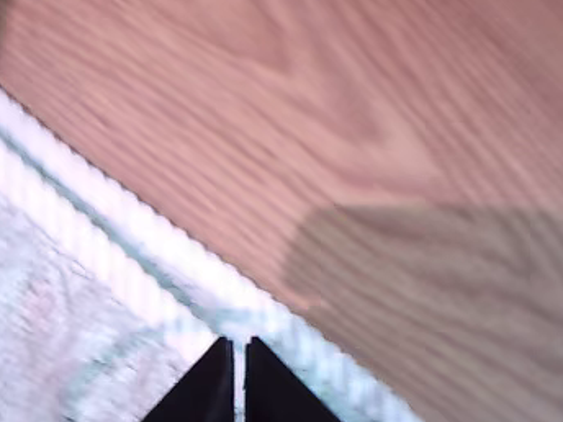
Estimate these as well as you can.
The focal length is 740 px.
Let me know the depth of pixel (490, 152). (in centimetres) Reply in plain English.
By my estimate, pixel (490, 152) is 23.3 cm from the camera.
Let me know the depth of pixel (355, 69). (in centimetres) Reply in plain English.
By my estimate, pixel (355, 69) is 23.0 cm from the camera.
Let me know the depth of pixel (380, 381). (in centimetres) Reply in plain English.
By my estimate, pixel (380, 381) is 21.9 cm from the camera.
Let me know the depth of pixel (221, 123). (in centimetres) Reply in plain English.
By my estimate, pixel (221, 123) is 22.2 cm from the camera.
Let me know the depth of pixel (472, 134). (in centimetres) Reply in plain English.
By my estimate, pixel (472, 134) is 23.3 cm from the camera.
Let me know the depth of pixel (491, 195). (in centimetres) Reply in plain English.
By my estimate, pixel (491, 195) is 23.2 cm from the camera.
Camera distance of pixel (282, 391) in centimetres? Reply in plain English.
By my estimate, pixel (282, 391) is 10.7 cm from the camera.
